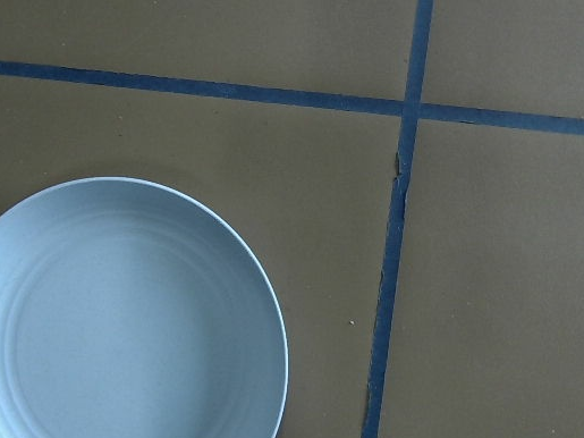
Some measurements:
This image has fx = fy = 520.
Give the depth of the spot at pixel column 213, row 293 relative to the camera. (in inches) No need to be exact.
14
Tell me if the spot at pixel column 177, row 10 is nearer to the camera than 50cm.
Yes.
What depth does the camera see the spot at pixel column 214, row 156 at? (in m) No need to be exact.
0.35
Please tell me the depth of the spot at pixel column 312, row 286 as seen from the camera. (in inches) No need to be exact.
14
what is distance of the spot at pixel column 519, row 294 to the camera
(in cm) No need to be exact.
34
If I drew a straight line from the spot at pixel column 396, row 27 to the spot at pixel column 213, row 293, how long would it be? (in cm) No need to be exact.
21
